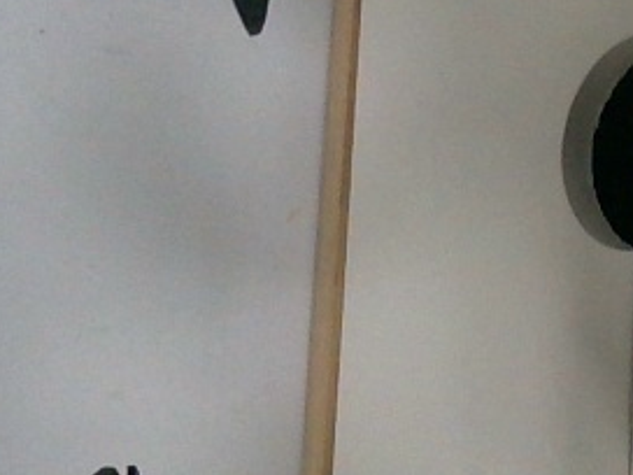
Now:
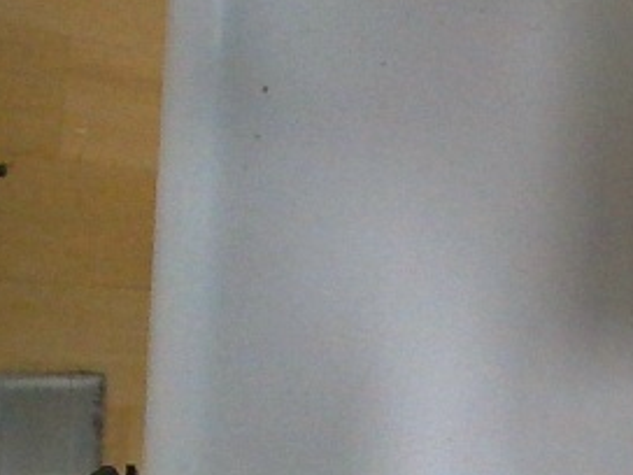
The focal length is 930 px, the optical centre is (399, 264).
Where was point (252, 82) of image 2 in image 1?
out of view
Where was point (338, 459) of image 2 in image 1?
out of view
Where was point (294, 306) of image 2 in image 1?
out of view
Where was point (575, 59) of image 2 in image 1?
[174, 88]
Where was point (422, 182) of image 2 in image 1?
out of view
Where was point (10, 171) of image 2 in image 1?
out of view
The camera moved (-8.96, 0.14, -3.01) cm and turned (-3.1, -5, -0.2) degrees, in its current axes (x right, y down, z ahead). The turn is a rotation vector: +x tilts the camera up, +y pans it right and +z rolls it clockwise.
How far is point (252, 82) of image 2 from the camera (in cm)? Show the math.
Match in image 1: out of view, so can't triangulate
Depth by eye: about 22.2 cm
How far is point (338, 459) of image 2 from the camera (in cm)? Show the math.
Match in image 1: out of view, so can't triangulate
Depth by eye: about 23.4 cm
